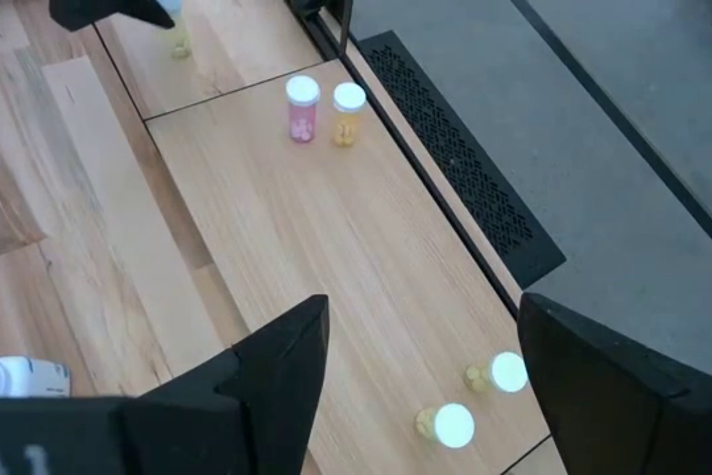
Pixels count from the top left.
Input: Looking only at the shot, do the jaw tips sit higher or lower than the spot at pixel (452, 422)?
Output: Higher
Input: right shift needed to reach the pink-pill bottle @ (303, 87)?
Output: No
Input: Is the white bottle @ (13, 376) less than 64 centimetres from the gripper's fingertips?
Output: Yes
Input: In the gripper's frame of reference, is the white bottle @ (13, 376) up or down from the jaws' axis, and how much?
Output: 12.3 centimetres down
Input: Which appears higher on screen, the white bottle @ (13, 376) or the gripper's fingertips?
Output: The gripper's fingertips
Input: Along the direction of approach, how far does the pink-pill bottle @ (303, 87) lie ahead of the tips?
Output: 27.5 centimetres
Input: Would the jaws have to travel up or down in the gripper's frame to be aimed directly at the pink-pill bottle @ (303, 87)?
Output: Up
